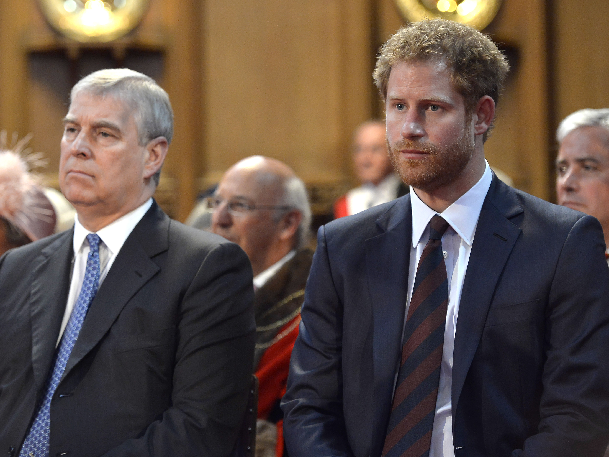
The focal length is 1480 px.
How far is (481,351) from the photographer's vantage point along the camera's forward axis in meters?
3.39

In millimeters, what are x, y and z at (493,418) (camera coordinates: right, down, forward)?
(428, 430, 3361)

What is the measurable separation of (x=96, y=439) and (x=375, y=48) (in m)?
7.31

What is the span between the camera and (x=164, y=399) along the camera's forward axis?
4.10 m

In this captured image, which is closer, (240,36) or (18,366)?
(18,366)

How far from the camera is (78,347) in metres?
4.10

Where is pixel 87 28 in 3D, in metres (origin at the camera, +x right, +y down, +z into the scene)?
(-1.61, -1.48, 10.96)

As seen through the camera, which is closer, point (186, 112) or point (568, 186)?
point (568, 186)

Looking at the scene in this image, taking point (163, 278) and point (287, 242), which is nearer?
point (163, 278)

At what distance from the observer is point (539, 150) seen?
35.5ft

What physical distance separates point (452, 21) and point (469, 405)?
104 cm

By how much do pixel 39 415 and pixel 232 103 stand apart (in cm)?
701

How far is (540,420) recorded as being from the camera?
3401 millimetres

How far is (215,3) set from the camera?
431 inches

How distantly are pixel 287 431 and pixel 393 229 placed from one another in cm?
59

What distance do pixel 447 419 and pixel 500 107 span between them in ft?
25.0

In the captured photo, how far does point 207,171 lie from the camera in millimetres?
11096

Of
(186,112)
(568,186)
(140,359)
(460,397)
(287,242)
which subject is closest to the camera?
(460,397)

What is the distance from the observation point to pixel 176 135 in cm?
1095

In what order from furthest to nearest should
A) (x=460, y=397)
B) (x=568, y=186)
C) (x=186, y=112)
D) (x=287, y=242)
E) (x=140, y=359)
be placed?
(x=186, y=112), (x=287, y=242), (x=568, y=186), (x=140, y=359), (x=460, y=397)

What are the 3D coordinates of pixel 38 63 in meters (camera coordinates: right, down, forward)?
(-2.01, -1.25, 11.20)

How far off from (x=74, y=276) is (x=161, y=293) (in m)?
0.45

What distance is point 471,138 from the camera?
3.64 m
